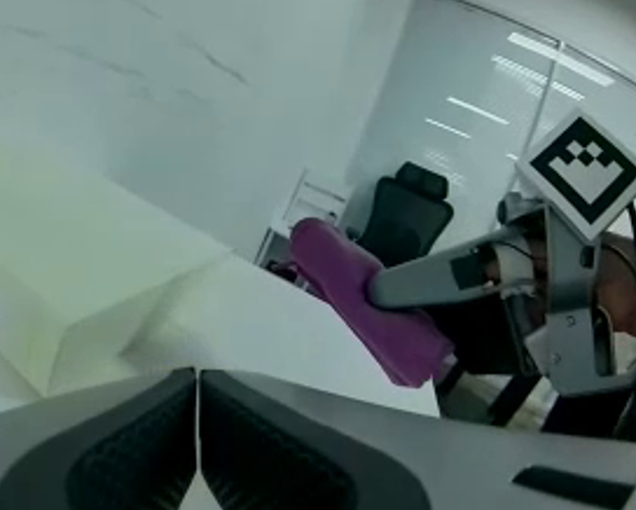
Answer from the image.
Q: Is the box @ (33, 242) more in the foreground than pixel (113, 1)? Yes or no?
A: yes
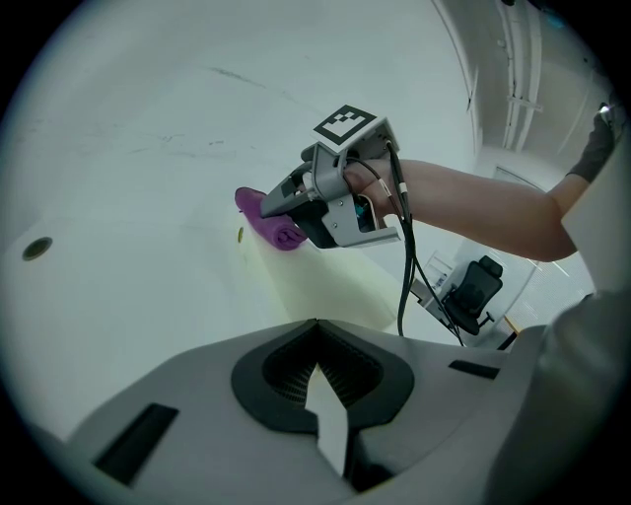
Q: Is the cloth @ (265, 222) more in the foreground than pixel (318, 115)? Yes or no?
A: yes
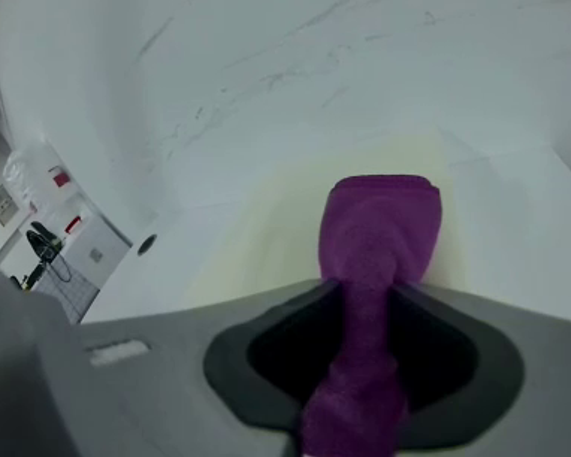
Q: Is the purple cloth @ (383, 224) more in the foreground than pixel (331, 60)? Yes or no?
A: yes
